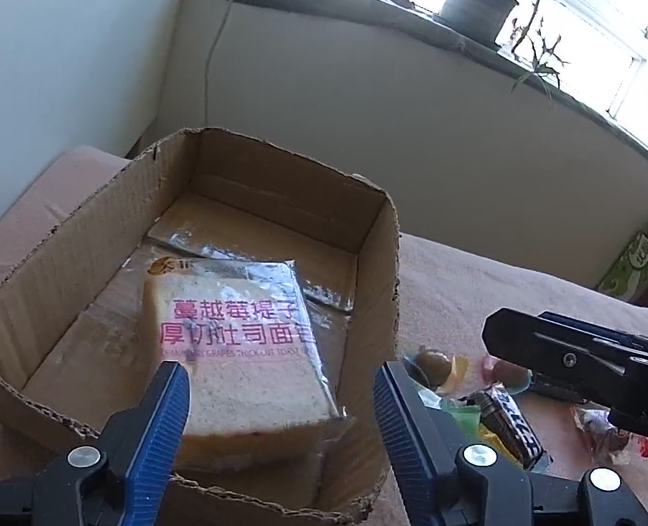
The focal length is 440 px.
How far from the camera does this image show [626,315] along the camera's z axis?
0.496m

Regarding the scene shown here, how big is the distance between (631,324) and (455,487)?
0.562 m

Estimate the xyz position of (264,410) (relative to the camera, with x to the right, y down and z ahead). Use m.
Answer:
(-0.025, 0.063, 0.182)

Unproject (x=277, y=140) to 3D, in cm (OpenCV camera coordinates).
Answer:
(-8.1, -22.1, 77.2)

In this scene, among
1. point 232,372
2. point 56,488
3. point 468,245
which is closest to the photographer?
point 56,488

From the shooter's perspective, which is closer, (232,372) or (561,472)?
(232,372)

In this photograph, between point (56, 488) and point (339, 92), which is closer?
point (56, 488)

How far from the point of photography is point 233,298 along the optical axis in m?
0.219

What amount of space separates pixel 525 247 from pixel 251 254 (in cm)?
84.3

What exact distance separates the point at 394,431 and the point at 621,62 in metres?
2.043

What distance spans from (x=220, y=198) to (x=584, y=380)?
0.302m

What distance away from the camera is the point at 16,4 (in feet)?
0.625

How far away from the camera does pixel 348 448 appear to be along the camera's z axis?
0.193m

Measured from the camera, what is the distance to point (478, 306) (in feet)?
1.253

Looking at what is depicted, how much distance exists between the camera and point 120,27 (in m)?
0.401

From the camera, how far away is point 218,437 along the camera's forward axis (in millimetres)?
165

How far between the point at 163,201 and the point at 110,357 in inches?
5.58

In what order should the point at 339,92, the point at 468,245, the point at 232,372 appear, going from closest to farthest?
the point at 232,372 → the point at 339,92 → the point at 468,245

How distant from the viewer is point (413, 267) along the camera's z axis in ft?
1.285

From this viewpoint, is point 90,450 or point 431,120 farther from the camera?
point 431,120

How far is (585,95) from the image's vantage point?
5.017 feet

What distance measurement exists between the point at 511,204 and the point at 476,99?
257mm

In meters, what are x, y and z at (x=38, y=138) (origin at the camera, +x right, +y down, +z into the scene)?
(-0.232, -0.103, 0.297)
